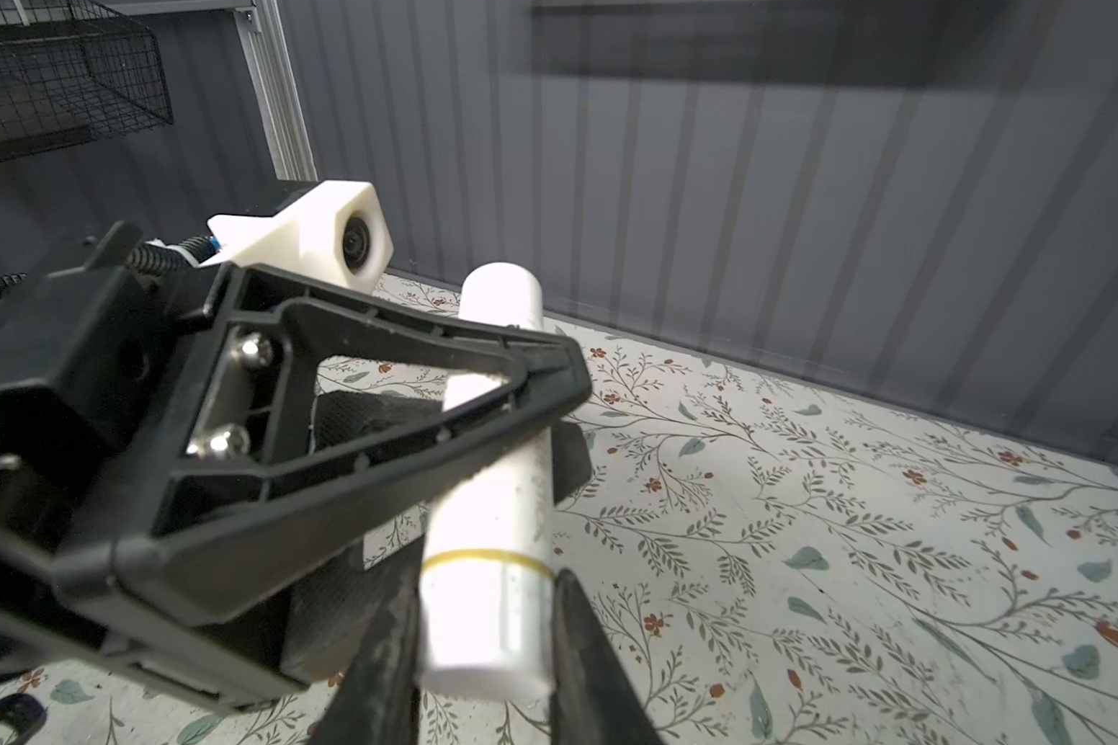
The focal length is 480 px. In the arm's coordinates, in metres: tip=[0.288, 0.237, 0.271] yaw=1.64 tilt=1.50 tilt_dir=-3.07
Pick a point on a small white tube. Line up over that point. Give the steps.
Small white tube: pixel (485, 565)
Where the gripper would land: (481, 596)
Offset right in the picture ≈ 0.002 m
Offset up in the picture ≈ -0.005 m (as if seen from straight overhead; perspective puts the point's pixel above the landing spot)
Picture right, in the arm's axes = (cos(yaw), sin(yaw)) = (cos(1.64), sin(1.64)) = (-0.069, 0.998)
Picture up, in the arm's axes = (-sin(yaw), cos(yaw)) = (-0.998, -0.069)
Move = offset right × picture right + offset up × picture up = 0.002 × (-0.069, 0.998) + (-0.005) × (-0.998, -0.069) = (0.005, 0.002) m
Goal = tip + move = (0.288, 0.237) + (0.005, 0.002) = (0.293, 0.239) m
Distance to move = √(0.005² + 0.002²) = 0.005 m
Lined up already (within 0.02 m)? 0.005 < 0.02, so yes
